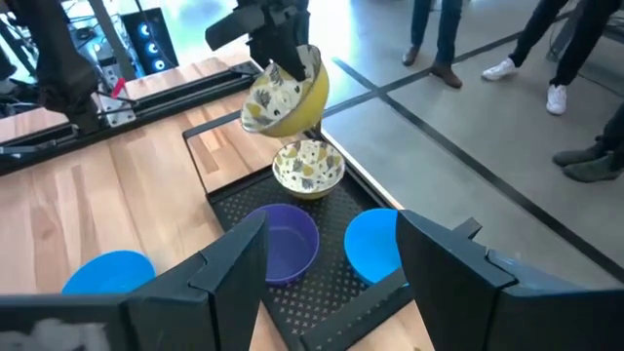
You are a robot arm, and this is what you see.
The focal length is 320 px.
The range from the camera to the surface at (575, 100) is 2.1 m.
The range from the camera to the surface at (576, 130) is 1.9 m.
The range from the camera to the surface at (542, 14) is 2.0 m.
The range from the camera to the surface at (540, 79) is 2.3 m.
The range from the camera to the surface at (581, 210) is 1.6 m.
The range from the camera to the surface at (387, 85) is 2.3 m.
